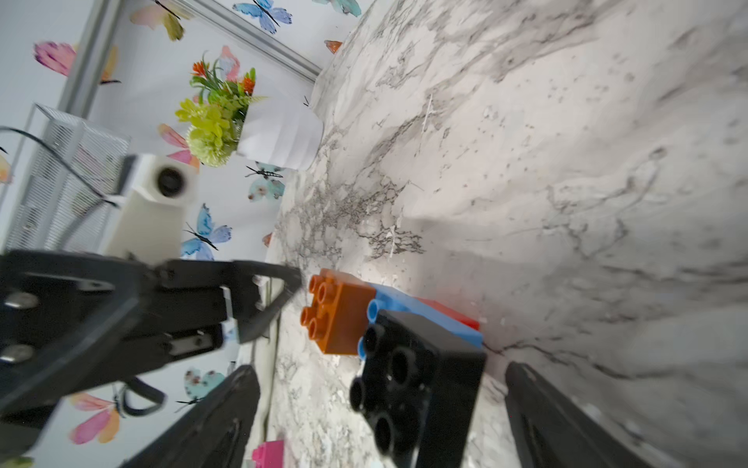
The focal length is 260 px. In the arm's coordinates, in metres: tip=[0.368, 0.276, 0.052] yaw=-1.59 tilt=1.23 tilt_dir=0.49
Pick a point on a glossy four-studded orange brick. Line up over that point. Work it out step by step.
Glossy four-studded orange brick: pixel (336, 322)
Where the gripper would land: (463, 384)
Gap right in the picture ≈ -0.020 m
Gap up in the picture ≈ 0.022 m
Picture right, in the arm's axes = (cos(yaw), sin(yaw)) = (cos(-1.59), sin(-1.59)) = (-0.019, -1.000)
Picture up, in the arm's axes = (-sin(yaw), cos(yaw)) = (1.000, -0.019)
Move = gap right × picture right + gap up × picture up = -0.020 × (-0.019, -1.000) + 0.022 × (1.000, -0.019) = (0.022, 0.020) m
New position = tip + move = (0.368, 0.276) + (0.022, 0.020) = (0.390, 0.296) m
Length of the move = √(0.022² + 0.020²) = 0.030 m
Lined up to begin with (within 0.02 m)? 0.030 ≥ 0.02, so no
